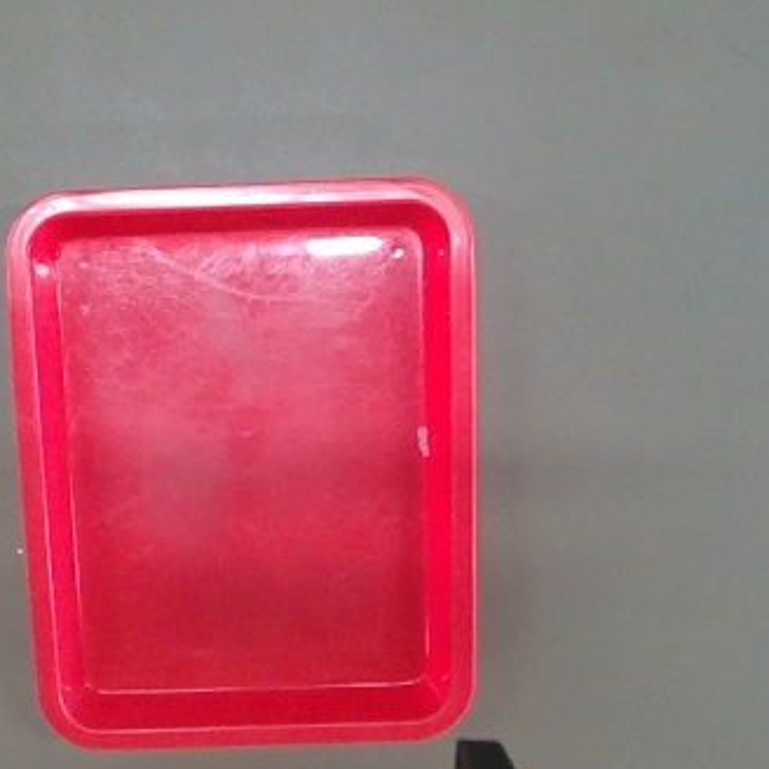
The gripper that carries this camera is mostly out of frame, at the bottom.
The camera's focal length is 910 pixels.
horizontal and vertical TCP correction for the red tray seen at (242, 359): right by 0 in; up by 2 in
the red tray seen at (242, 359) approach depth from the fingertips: 16 in
